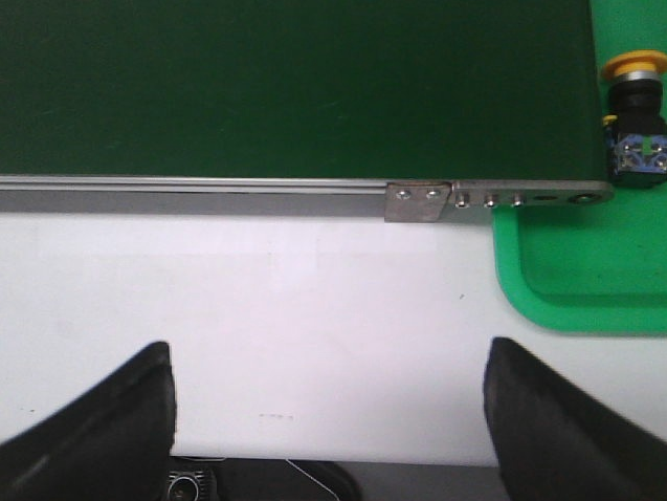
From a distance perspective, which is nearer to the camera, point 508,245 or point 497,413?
point 497,413

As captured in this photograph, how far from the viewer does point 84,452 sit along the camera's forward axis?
79mm

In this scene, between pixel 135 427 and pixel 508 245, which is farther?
pixel 508 245

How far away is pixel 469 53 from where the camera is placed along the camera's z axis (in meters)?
0.28

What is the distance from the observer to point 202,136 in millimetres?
273

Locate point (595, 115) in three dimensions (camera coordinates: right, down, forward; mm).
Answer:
(134, -69, 266)

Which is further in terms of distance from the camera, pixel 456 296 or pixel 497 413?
pixel 456 296

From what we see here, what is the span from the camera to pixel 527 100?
269 millimetres

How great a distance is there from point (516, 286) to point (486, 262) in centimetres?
3.7

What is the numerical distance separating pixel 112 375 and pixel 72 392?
0.837 ft

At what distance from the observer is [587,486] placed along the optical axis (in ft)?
0.23

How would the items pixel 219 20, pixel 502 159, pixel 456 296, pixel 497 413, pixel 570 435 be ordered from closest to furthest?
1. pixel 570 435
2. pixel 497 413
3. pixel 502 159
4. pixel 219 20
5. pixel 456 296

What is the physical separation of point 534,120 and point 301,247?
153 millimetres

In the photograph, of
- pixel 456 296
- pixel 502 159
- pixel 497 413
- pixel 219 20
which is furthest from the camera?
pixel 456 296

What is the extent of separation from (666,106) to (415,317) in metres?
0.21

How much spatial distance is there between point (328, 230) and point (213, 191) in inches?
3.25

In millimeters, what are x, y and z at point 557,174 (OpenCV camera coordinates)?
(112, -38, 259)

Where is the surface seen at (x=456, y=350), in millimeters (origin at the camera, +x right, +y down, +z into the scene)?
(73, 59, 309)

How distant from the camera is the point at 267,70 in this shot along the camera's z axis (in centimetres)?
27.9

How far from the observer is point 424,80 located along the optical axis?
0.27m

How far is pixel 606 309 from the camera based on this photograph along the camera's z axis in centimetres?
28.0

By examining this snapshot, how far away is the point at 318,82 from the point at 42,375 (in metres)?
0.24

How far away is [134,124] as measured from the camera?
0.907 feet
